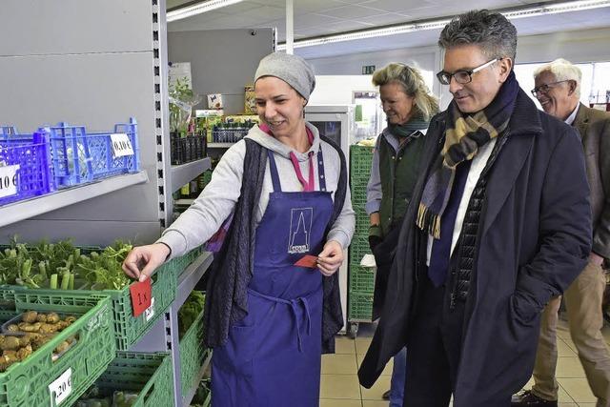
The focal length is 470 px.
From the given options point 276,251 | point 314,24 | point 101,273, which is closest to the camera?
point 101,273

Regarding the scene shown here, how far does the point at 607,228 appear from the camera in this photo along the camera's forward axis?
2457 mm

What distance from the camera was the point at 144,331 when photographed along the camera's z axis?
1.29 metres

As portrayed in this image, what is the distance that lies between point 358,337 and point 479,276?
2687 millimetres

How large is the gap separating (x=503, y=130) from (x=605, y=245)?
1398 mm

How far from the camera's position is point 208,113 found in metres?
3.36

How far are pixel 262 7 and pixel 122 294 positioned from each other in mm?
7527

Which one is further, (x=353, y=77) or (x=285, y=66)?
(x=353, y=77)

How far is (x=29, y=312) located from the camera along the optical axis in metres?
1.11

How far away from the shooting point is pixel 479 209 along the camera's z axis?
5.13 ft

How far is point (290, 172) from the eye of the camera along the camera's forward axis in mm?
1764

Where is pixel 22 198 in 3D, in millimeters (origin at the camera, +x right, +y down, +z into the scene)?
(-562, -9, 926)

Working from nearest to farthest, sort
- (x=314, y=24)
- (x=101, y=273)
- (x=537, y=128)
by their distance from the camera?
(x=101, y=273) < (x=537, y=128) < (x=314, y=24)

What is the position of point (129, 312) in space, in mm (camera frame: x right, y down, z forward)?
(-447, 276, 1185)

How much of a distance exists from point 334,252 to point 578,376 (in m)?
2.65

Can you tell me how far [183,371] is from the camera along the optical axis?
5.91ft

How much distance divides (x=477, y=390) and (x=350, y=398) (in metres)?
1.65

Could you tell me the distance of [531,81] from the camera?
10.7m

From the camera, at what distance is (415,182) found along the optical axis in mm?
2318

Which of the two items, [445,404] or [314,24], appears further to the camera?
[314,24]

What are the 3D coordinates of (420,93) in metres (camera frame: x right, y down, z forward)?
(0.59, -0.56, 2.39)

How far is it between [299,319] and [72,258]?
0.86 meters
